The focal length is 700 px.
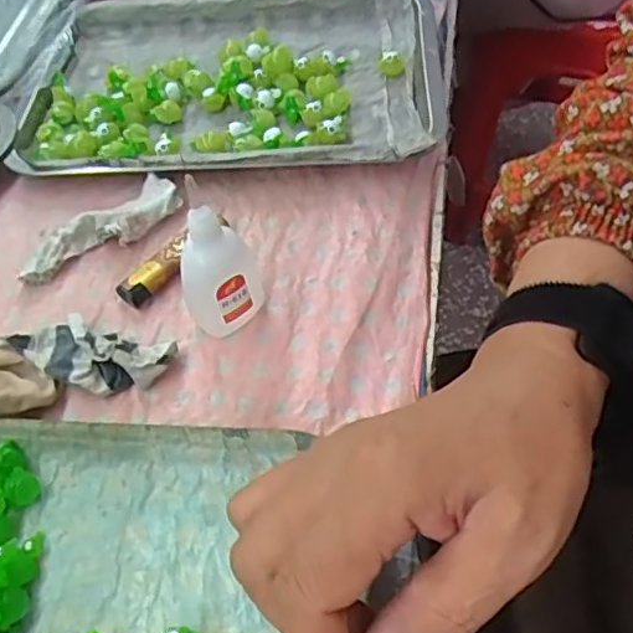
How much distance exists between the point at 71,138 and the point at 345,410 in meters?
0.28

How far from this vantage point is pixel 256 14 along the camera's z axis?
21.76 inches

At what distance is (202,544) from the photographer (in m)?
0.33

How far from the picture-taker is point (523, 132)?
4.981 feet

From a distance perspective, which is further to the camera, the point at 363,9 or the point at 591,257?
the point at 363,9

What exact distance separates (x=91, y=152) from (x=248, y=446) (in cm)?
25.9

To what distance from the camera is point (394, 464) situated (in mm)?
216

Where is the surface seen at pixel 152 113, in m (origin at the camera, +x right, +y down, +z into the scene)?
(-0.120, -0.148, 0.505)

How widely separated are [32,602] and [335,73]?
0.40 metres

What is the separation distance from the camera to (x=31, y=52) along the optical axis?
0.53 metres

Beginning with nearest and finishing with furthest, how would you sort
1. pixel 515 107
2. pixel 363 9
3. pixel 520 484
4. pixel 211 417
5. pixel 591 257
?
pixel 520 484 → pixel 591 257 → pixel 211 417 → pixel 363 9 → pixel 515 107

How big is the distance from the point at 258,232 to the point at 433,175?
0.13 metres

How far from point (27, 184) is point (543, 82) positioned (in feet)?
3.56

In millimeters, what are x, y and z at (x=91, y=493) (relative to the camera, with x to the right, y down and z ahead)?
(-111, 87, 344)

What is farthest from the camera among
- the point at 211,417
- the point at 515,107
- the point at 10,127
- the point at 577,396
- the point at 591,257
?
the point at 515,107

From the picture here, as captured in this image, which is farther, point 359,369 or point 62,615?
point 359,369

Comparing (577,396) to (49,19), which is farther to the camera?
(49,19)

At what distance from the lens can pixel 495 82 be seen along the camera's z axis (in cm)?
117.5

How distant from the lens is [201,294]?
1.246 ft

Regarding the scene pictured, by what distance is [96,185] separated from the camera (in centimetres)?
47.3

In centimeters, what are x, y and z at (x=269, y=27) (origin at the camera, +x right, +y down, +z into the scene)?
(-3.7, -23.2, 55.3)

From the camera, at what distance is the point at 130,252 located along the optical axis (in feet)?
1.45

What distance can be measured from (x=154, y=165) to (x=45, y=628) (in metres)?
0.28
